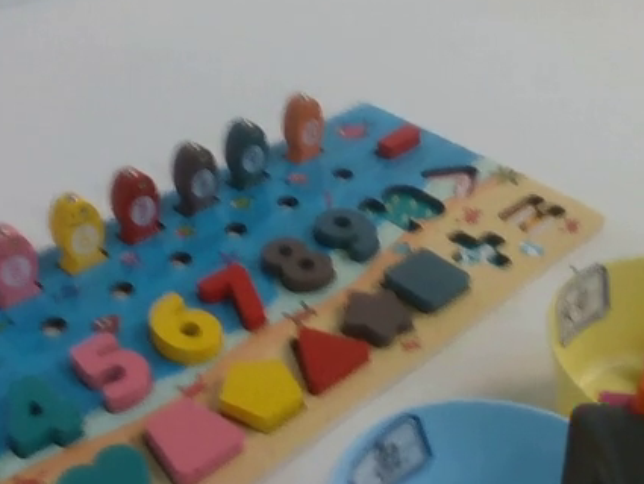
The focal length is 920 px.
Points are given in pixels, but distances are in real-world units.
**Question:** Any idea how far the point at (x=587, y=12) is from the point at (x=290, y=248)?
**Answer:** 43.1 cm

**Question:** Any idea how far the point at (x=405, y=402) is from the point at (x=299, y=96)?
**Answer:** 23.0 cm

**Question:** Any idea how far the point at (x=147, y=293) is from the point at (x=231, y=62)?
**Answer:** 29.1 cm

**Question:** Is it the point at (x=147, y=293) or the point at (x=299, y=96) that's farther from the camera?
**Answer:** The point at (x=299, y=96)

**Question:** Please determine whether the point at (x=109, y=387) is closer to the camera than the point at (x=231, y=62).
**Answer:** Yes

